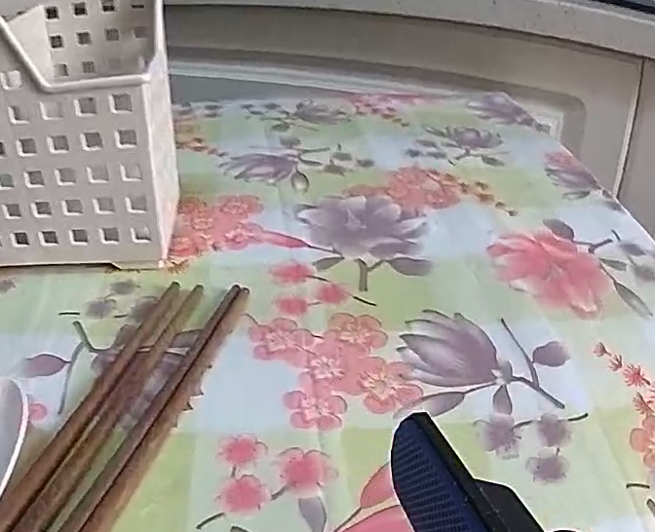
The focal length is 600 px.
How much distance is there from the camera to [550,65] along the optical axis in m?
0.627

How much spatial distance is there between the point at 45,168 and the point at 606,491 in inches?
11.47

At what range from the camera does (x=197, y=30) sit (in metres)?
0.751

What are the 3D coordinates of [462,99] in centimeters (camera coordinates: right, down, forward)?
(13.8, -15.9, 56.8)

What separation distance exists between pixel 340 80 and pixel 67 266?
1.661ft

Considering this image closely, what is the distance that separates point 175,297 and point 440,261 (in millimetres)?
144

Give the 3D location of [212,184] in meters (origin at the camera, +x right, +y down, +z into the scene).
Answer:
(-0.076, -0.055, 0.398)

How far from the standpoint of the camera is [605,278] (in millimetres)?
327

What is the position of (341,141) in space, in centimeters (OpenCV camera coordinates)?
(1.3, -9.6, 46.6)

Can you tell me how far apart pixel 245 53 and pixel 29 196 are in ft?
1.760

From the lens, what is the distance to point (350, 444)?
22.5cm

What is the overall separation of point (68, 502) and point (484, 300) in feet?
0.714

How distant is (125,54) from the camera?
0.315 meters

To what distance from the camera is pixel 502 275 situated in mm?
324

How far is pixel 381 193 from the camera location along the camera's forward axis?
1.297ft

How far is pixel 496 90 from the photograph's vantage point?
66.9 centimetres

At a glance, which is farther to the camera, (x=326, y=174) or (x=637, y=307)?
(x=326, y=174)

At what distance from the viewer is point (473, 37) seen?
0.640 metres

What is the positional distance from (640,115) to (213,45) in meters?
0.549

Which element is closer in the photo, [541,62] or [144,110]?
[144,110]

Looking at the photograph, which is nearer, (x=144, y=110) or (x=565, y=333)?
(x=144, y=110)

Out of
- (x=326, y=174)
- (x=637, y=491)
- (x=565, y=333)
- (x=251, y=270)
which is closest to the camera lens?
(x=637, y=491)

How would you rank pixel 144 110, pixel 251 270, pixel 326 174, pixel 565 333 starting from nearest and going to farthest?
1. pixel 144 110
2. pixel 565 333
3. pixel 251 270
4. pixel 326 174
